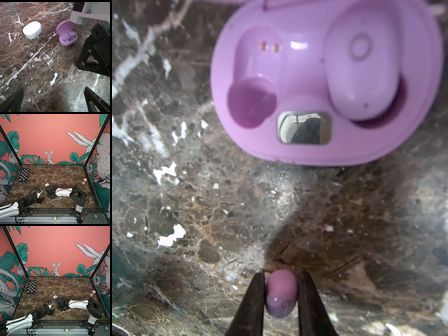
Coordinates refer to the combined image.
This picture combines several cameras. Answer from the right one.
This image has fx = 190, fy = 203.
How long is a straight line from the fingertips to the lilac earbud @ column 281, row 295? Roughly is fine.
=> ~1 centimetre.
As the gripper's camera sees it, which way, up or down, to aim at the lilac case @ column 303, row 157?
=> Up.
